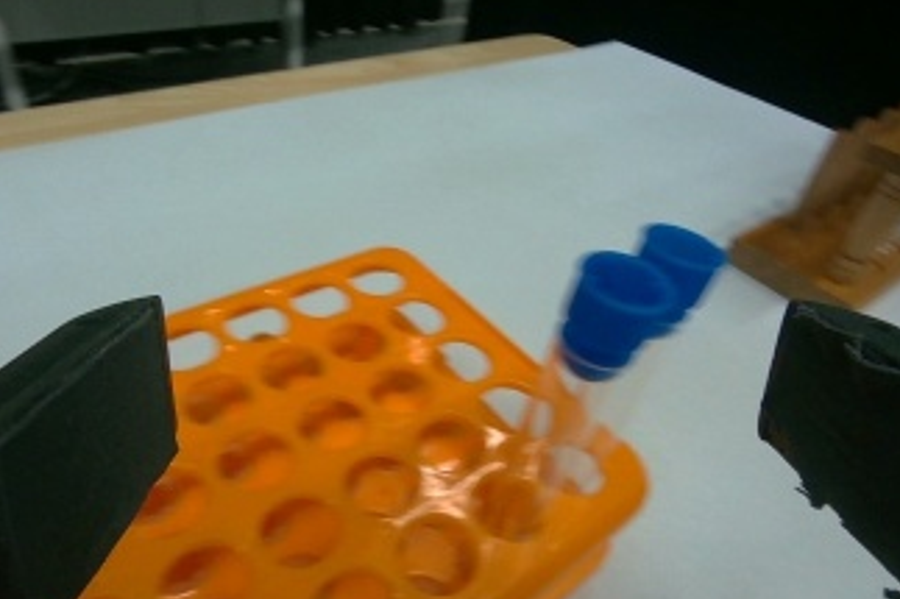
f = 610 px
* **the blue cap seen at (625, 293) overall length:** 23 mm.
* **Euclidean the blue cap seen at (625, 293)–the orange plastic rack seen at (316, 525):** 88 mm.
* **the blue cap seen at (625, 293) width estimate:** 15 mm.
